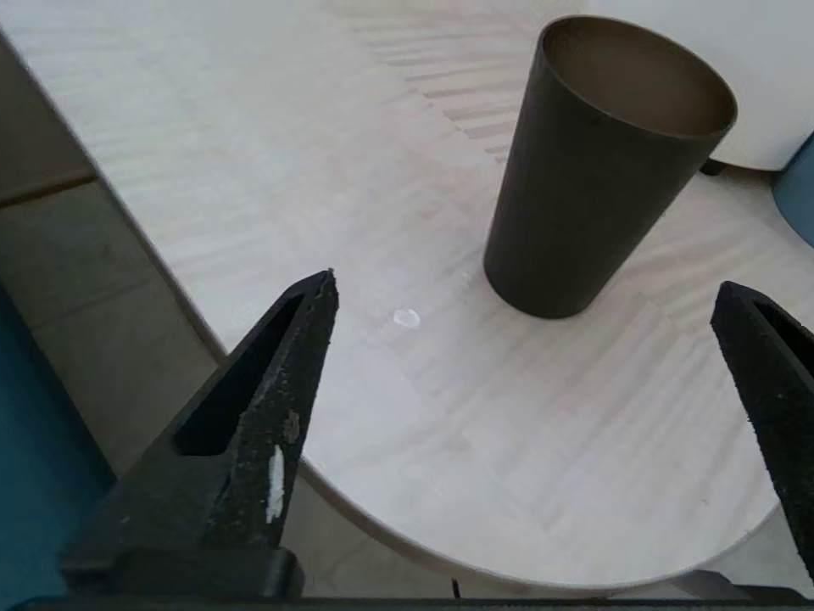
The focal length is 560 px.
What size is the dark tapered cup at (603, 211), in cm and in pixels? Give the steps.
Actual span ≈ 12.9 cm
Endpoints: (578, 312), (648, 31)
Span in the image = √((648 - 578)² + (312 - 31)²) = 290 px
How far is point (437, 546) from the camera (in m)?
0.20
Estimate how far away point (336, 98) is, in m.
0.36
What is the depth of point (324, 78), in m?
0.37
